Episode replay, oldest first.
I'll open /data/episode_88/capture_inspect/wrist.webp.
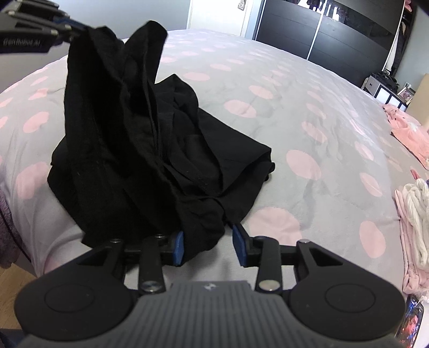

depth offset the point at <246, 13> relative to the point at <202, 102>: 1.372 metres
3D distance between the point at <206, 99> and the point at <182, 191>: 0.296 metres
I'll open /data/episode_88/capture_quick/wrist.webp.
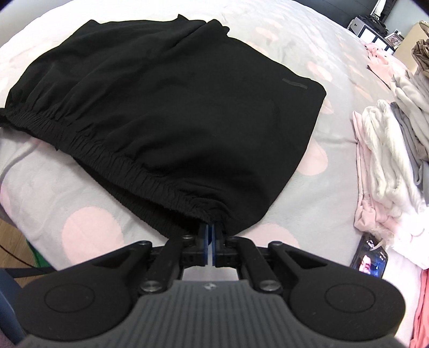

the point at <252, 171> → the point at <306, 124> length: 0.141 metres
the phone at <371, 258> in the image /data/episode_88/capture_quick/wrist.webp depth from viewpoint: 0.197 metres
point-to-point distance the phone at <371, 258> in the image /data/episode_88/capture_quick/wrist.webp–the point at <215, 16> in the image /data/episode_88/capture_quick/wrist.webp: 0.650 metres
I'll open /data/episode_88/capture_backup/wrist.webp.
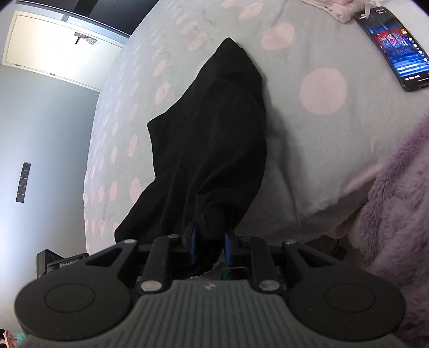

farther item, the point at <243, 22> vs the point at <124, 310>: the point at <243, 22>
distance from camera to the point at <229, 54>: 0.282 metres
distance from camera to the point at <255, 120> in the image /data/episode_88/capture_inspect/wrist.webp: 0.386 metres
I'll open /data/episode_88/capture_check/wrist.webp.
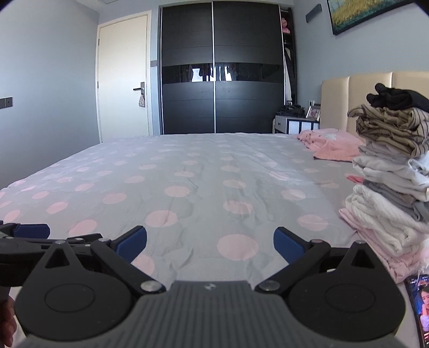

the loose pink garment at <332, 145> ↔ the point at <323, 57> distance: 1.218 metres
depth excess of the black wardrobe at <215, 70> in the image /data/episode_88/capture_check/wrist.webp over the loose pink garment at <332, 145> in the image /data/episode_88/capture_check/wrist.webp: 1.302 metres
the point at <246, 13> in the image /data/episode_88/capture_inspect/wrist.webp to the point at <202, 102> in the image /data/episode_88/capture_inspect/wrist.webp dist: 2.353 metres
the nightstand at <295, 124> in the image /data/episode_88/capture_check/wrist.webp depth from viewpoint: 1.690 metres
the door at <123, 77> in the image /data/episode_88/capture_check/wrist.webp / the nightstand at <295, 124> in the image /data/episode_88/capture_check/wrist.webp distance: 2.204 metres
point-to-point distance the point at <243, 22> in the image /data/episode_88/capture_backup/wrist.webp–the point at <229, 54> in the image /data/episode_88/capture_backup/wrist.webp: 0.163 metres
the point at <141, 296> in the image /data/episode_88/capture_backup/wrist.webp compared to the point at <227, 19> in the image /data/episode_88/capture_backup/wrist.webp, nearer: the point at <141, 296> in the image /data/episode_88/capture_backup/wrist.webp
